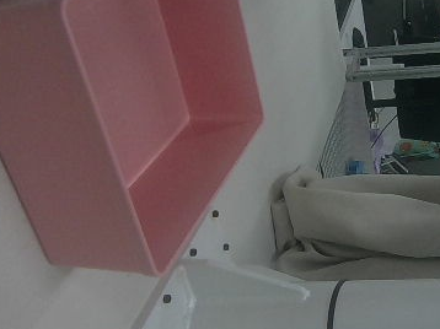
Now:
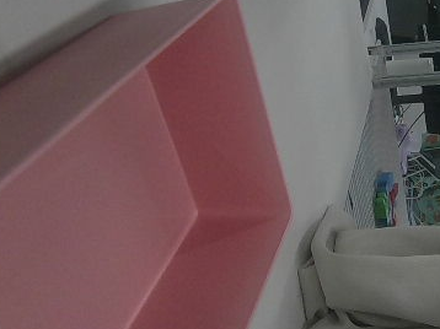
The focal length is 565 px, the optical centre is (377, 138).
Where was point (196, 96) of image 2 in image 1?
[192, 18]
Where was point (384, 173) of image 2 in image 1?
[355, 161]
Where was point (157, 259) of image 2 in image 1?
[159, 139]
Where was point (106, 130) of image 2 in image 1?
[127, 30]
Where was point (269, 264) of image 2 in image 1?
[245, 145]
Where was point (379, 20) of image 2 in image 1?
[355, 29]
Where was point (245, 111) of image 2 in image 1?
[229, 31]
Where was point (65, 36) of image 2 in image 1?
out of view
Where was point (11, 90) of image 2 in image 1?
out of view
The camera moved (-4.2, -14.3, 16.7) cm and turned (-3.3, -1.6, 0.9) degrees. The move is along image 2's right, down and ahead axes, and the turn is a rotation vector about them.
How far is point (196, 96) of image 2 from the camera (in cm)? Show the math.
In image 1: (192, 18)
Lens distortion: small
Without the rotation = (192, 18) rotated by (3.3, 1.6, -0.9) degrees = (205, -12)
Disparity in y = -12 - 96 = -108 px
Pixels from centre = -12 - 138 = -150 px
Depth = (focal length × move down - pixels from centre × move ahead) / disparity = (565 × (-14.3) - (-150) × 16.7) / (-108) = (-8079.5 - (-2505)) / (-108) = -5574.5 / (-108) = 51.6 cm
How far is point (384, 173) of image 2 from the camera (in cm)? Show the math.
In image 1: (355, 161)
Lens distortion: small
Without the rotation = (355, 161) rotated by (3.3, 1.6, -0.9) degrees = (371, 129)
Disparity in y = 129 - 173 = -44 px
Pixels from centre = 129 - 138 = -9 px
Depth = (focal length × move down - pixels from centre × move ahead) / disparity = (565 × (-14.3) - (-9) × 16.7) / (-44) = (-8079.5 - (-150.3)) / (-44) = -7929.2 / (-44) = 180.2 cm
